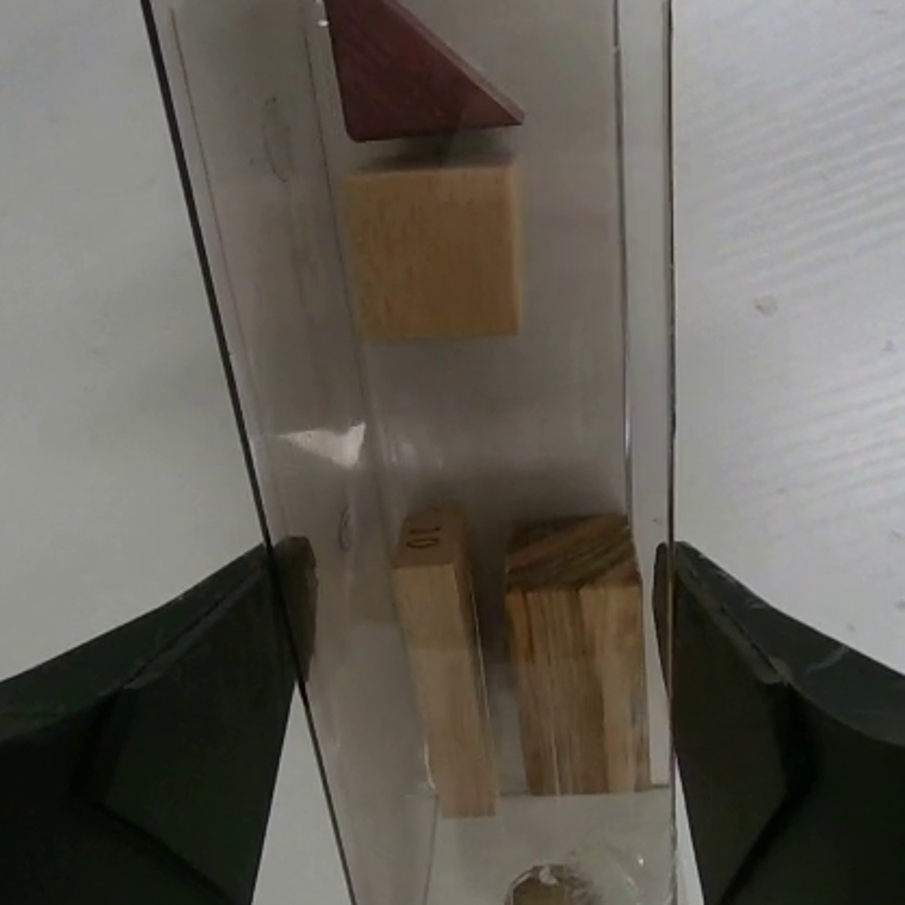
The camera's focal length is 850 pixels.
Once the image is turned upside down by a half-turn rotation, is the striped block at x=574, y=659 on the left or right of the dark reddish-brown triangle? left
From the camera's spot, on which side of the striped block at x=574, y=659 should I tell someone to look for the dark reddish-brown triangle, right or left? left
